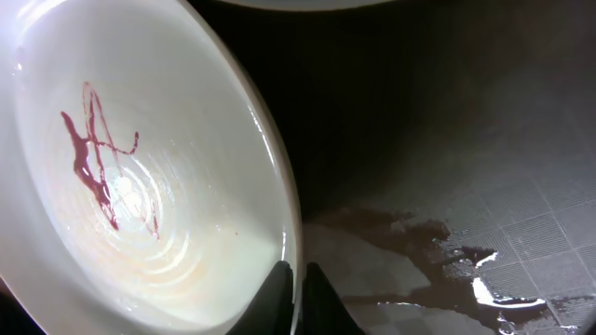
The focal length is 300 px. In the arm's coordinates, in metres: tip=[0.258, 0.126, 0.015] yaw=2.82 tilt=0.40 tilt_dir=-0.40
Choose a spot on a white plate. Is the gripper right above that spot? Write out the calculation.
White plate: at (147, 261)
Spot straight below the gripper: (323, 229)
Offset right in the image: about -0.078 m
Offset up in the image: about -0.027 m
Image right, in the arm's axes = (cos(yaw), sin(yaw)) = (cos(2.82), sin(2.82)) = (-0.949, 0.316)
Image up, in the arm's axes = (-sin(yaw), cos(yaw)) = (-0.316, -0.949)
Move = offset right * image right + offset up * image up = -0.078 * (-0.949, 0.316) + (-0.027) * (-0.316, -0.949) = (0.083, 0.001) m
Target = tip + move = (0.258, 0.126) + (0.083, 0.001) = (0.341, 0.127) m
Length of the move = sqrt(0.083^2 + 0.001^2) = 0.083 m
Lined up (within 0.02 m)? 0.083 >= 0.02, so no
